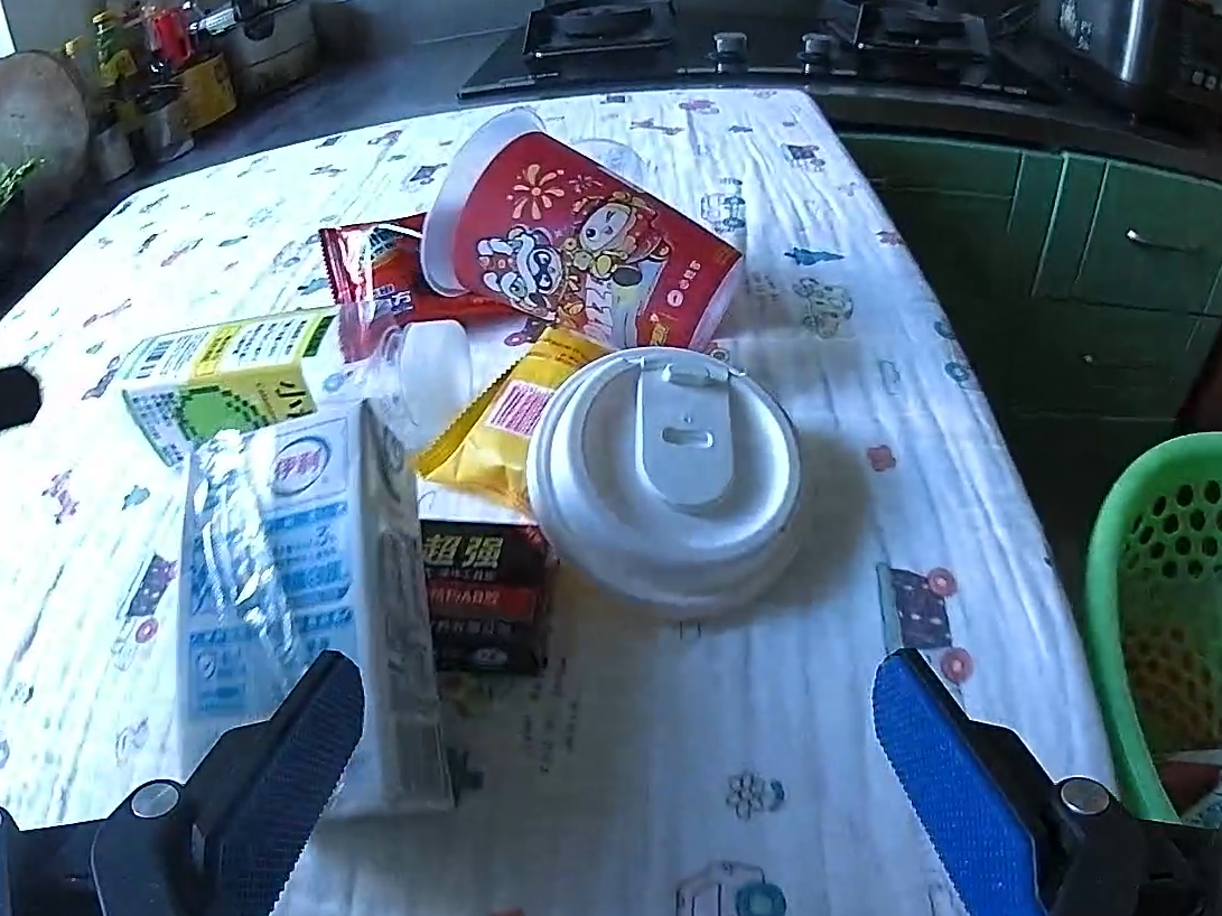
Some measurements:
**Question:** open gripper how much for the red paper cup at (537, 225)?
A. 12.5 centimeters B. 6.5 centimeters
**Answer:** B

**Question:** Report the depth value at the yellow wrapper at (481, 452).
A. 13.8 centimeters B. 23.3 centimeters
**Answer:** B

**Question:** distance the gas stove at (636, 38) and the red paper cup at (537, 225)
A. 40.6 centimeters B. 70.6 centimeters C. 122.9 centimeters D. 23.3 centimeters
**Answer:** B

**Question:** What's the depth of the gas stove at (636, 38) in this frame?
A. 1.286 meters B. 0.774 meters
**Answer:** B

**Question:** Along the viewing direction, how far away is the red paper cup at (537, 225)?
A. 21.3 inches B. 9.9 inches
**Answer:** B

